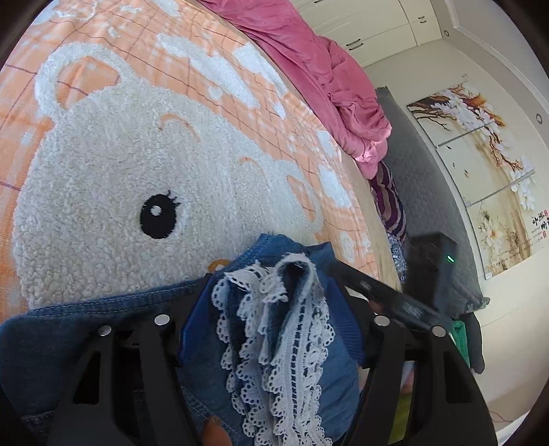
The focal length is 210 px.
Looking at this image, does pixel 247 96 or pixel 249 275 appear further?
pixel 247 96

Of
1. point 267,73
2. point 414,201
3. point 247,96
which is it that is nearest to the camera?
point 247,96

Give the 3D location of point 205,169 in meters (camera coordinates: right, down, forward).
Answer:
(-0.054, -0.045, 0.158)

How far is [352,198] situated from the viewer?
57.1 cm

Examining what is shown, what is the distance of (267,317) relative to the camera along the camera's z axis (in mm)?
103

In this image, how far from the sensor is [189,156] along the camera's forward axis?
149 mm

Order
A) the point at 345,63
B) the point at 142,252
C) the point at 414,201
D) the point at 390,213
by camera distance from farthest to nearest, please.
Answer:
the point at 414,201 → the point at 390,213 → the point at 345,63 → the point at 142,252

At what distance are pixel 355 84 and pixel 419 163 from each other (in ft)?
3.34

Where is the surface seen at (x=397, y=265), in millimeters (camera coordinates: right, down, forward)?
(734, 229, 1064)

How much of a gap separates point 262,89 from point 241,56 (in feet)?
0.28

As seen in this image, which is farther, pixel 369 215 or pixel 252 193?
pixel 369 215

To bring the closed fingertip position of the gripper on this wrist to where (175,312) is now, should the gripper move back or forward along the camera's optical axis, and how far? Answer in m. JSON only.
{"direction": "back", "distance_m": 0.054}

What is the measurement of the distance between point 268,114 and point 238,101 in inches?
2.52

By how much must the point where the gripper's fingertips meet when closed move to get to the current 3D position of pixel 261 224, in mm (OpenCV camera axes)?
(-10, -36, 65)

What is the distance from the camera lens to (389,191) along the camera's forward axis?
1170 mm

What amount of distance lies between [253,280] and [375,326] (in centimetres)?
6.8

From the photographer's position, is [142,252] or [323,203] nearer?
[142,252]

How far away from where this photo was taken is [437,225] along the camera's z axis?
3.730ft

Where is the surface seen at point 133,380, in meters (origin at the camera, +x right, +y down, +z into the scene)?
(-0.053, 0.059, 0.050)

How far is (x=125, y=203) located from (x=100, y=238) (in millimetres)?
26

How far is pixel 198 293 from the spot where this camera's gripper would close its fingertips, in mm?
52

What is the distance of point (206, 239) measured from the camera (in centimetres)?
14.0

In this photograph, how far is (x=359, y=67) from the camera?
0.71 meters

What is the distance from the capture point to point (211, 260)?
0.448ft

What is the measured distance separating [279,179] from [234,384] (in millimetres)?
216

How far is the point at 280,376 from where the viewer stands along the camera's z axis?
0.09 metres

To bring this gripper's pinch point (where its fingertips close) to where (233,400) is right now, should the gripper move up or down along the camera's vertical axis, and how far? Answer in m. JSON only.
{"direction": "down", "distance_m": 0.070}
